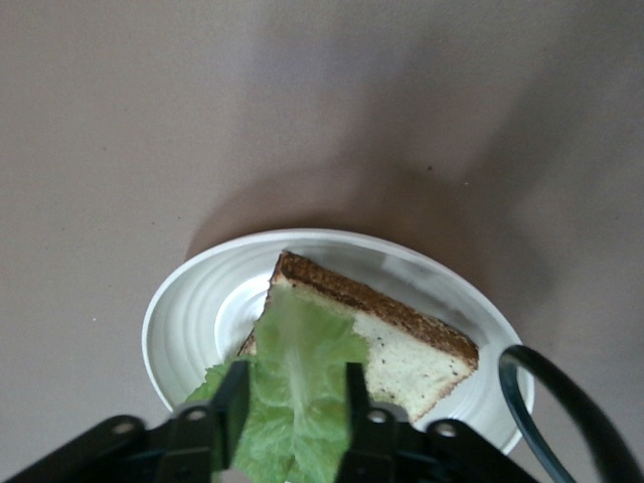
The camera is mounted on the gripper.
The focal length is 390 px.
Operator: If we only count the gripper's forward direction, how far is the lettuce from the fingertips?
Robot: Approximately 0.7 inches.
Operator: Along the gripper's own up/down axis, how far is the lettuce from the gripper's pointing line?
Robot: Go 1.5 inches down.
